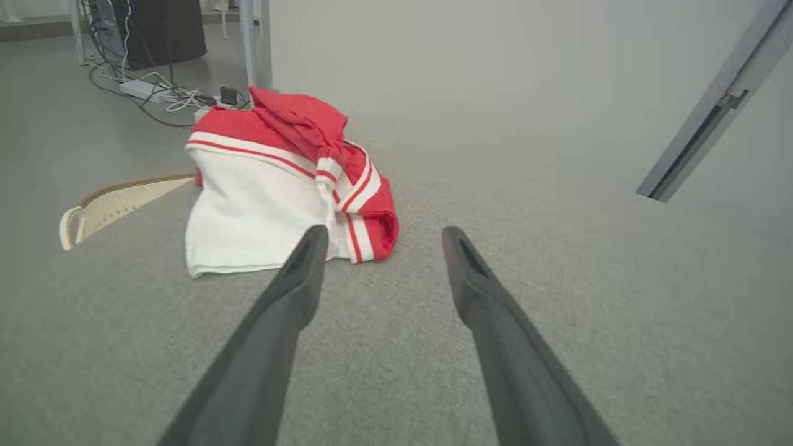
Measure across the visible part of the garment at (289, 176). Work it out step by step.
Physical size ≈ 14.3 cm
Edges: (203, 183), (377, 169)
Apparent size = √((377 − 203)² + (183 − 169)²) = 175 px
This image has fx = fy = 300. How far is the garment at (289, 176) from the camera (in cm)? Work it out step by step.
Distance = focal length × physical size ÷ apparent size = 300 × 14.3 ÷ 175 = 24.5 cm
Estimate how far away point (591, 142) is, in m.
0.66
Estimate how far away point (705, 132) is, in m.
0.57
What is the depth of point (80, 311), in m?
0.17
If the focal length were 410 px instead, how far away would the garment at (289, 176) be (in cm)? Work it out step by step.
Distance = focal length × physical size ÷ apparent size = 410 × 14.3 ÷ 175 = 33.5 cm
